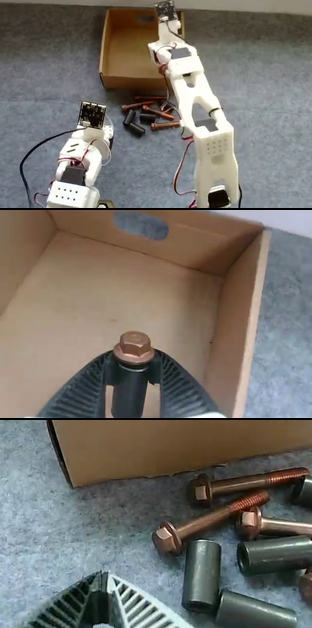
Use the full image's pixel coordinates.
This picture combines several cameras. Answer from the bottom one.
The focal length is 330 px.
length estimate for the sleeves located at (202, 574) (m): 0.035
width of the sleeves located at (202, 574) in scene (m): 0.016
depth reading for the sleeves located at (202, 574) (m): 0.155
